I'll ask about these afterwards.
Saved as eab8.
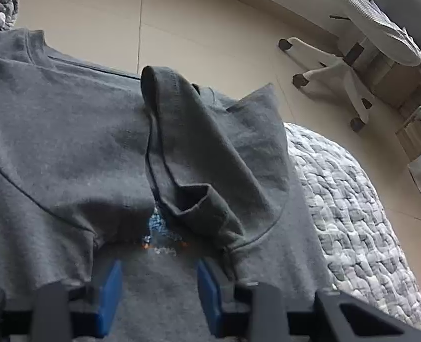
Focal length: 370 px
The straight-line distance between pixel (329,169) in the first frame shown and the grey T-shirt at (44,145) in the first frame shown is 0.309 m.
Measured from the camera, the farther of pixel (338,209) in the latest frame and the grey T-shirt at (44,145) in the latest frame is pixel (338,209) in the latest frame.
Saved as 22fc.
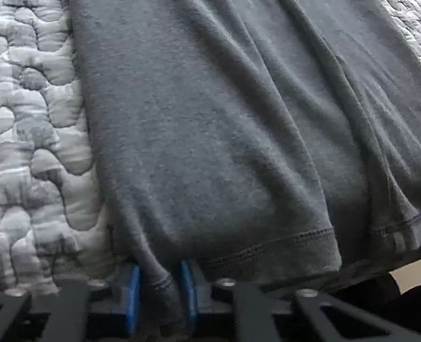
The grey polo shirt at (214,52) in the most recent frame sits 0.208 m from the camera.
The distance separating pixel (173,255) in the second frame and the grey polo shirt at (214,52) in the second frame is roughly 0.117 m.
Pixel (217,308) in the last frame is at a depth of 0.099 m.
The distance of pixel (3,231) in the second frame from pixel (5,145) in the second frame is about 0.041 m.
